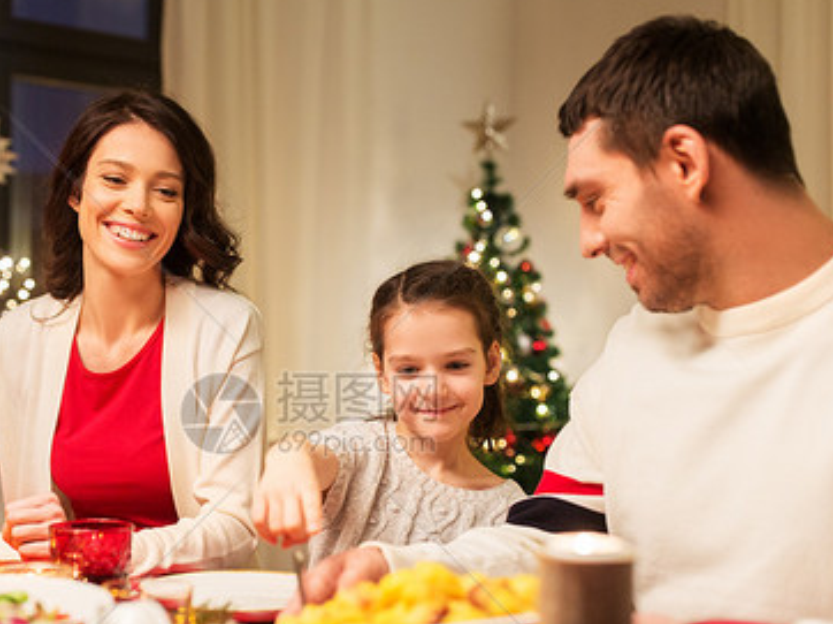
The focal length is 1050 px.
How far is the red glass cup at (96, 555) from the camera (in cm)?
119.4
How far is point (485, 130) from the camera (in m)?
4.398
